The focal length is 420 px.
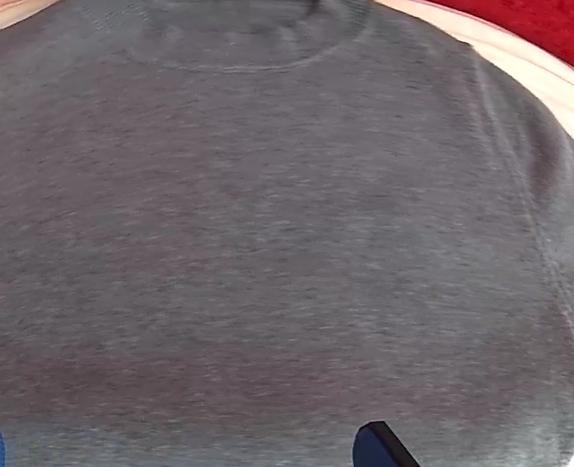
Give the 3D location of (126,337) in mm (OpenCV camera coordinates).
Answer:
(-68, 44, 166)

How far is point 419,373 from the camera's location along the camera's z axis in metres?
0.178

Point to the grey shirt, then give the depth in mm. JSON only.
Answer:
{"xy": [202, 250], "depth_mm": 186}

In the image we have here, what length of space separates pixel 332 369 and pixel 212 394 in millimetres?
52

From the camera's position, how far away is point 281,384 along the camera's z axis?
168 mm

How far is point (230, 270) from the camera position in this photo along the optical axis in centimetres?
18.4

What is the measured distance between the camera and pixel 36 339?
6.19 inches

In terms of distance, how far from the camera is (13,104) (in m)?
0.196

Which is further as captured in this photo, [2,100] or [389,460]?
[2,100]

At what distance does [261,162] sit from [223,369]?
0.100m

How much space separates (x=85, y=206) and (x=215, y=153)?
68 millimetres

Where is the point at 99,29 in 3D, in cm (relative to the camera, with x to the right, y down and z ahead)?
(-10.3, -13.0, 21.7)

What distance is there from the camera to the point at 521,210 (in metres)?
0.221

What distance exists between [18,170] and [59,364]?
105 millimetres

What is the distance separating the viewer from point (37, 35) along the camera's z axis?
0.207 meters

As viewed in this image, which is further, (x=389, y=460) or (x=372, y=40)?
(x=372, y=40)

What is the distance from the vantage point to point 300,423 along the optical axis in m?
0.162

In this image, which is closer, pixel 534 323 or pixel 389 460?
pixel 389 460
